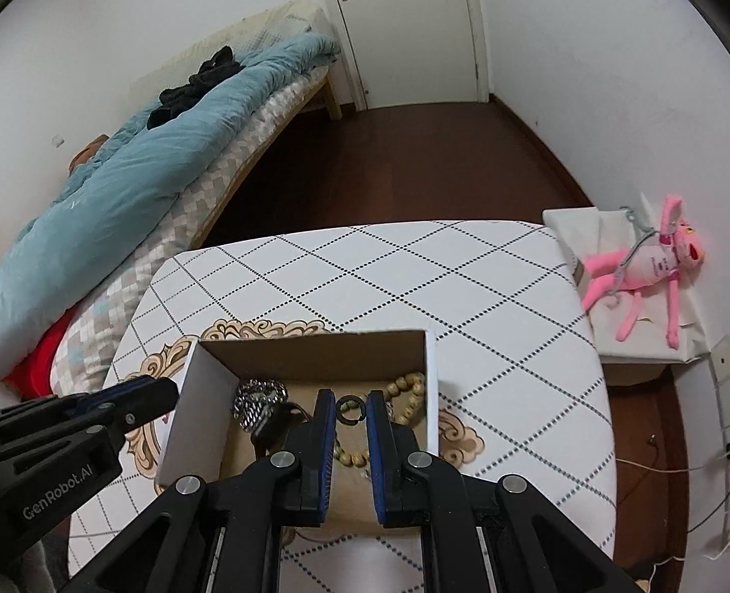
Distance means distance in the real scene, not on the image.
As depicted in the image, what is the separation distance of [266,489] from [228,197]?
2.499ft

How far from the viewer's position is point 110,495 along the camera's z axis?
198 mm

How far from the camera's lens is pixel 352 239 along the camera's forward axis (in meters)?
0.358

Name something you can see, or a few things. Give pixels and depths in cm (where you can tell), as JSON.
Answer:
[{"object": "open cardboard box", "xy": [312, 351], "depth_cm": 21.2}, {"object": "silver chain", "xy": [257, 398]}, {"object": "pink plush toy", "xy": [654, 265]}, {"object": "table", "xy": [453, 290], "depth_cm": 28.6}, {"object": "wooden bead bracelet", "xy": [410, 388]}, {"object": "dark ring", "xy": [350, 411]}]

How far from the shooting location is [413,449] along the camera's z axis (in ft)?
0.265

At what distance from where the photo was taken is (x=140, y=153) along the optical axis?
0.444 meters

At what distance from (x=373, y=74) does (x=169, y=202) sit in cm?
181.0

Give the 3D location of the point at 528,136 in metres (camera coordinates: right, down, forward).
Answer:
(0.859, -0.853, 1.304)

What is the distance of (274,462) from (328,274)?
0.269 m

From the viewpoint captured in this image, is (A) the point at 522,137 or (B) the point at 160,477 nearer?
(B) the point at 160,477

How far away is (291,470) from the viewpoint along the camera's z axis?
0.221 ft

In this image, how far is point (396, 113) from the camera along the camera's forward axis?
5.832 feet

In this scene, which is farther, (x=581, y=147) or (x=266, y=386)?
(x=581, y=147)

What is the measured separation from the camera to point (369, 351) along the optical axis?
0.207 metres

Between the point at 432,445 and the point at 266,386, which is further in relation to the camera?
the point at 266,386

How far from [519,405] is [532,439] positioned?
29 mm

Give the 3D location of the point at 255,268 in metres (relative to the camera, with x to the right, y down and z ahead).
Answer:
(-0.133, -0.035, 0.361)

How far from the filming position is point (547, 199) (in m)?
1.027
